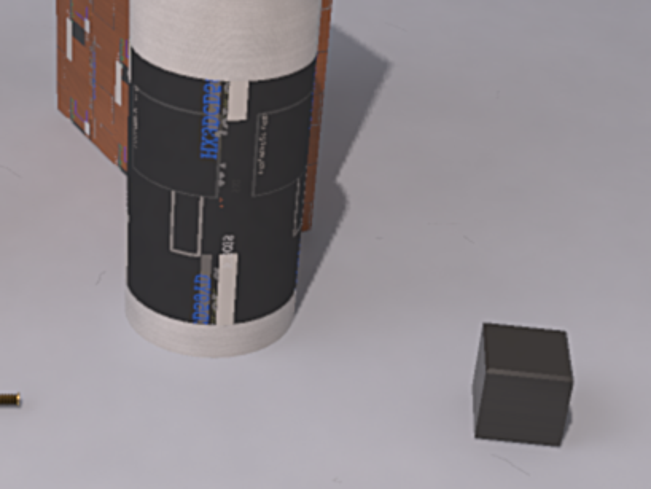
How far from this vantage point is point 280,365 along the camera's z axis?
1.802 ft

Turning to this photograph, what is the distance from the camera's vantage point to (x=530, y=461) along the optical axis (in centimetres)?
51.3

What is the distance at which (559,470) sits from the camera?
1.671ft

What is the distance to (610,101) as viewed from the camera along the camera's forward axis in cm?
78.5

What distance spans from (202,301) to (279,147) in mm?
67

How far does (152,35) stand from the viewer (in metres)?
0.492

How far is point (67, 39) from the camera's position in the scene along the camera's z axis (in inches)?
27.01

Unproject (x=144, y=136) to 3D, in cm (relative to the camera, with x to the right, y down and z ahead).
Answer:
(-6.5, -3.9, 51.4)

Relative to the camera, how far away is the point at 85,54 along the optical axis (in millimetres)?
673

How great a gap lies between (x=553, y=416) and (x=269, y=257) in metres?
0.119

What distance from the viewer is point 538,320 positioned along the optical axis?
59.1 centimetres

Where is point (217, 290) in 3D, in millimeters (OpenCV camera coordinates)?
(-40, 17, 534)

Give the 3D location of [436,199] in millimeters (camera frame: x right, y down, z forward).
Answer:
(52, -21, 672)

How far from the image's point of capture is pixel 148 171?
0.519m

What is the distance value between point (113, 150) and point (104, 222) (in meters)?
0.053
